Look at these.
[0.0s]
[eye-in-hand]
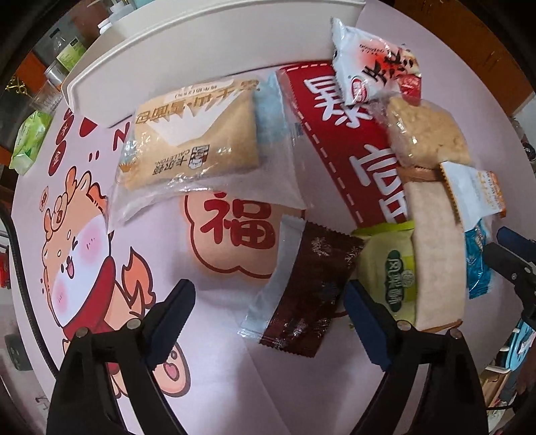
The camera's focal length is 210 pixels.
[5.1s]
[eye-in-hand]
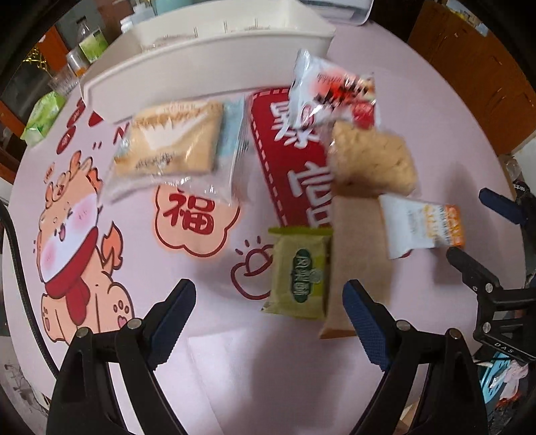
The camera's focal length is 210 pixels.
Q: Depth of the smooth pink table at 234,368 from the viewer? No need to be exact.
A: 14 cm
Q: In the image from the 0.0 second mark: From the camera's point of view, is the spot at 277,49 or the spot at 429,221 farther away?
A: The spot at 277,49
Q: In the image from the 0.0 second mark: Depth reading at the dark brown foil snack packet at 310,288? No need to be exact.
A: 11 cm
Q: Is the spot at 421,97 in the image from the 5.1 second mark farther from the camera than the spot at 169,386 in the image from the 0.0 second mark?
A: Yes
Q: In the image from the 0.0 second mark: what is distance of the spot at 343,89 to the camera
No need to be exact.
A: 13 cm
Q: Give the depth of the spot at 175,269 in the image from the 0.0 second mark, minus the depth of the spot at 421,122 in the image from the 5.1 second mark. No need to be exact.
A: -8 cm
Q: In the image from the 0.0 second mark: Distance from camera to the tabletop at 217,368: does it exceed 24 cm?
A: No
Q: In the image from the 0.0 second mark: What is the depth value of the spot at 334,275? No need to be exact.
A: 11 cm
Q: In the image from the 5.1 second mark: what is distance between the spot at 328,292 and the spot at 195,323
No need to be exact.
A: 11 cm
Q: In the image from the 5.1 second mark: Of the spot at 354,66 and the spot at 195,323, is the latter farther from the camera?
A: No
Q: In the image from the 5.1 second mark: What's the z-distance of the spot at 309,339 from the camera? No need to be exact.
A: 14 cm
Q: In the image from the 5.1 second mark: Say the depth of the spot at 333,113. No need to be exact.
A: 16 cm
